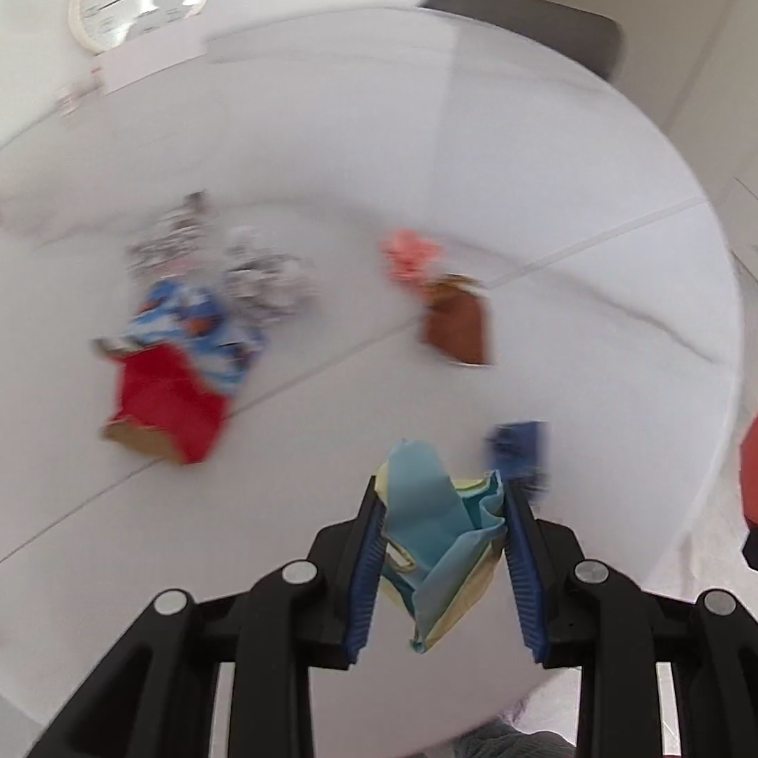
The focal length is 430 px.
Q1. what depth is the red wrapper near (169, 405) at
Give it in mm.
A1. 229 mm

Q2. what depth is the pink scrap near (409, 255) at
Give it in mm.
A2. 301 mm

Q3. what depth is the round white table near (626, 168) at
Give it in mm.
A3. 444 mm

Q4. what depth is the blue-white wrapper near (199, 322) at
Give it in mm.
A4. 232 mm

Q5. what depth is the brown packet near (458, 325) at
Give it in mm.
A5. 285 mm

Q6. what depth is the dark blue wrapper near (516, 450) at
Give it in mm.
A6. 243 mm

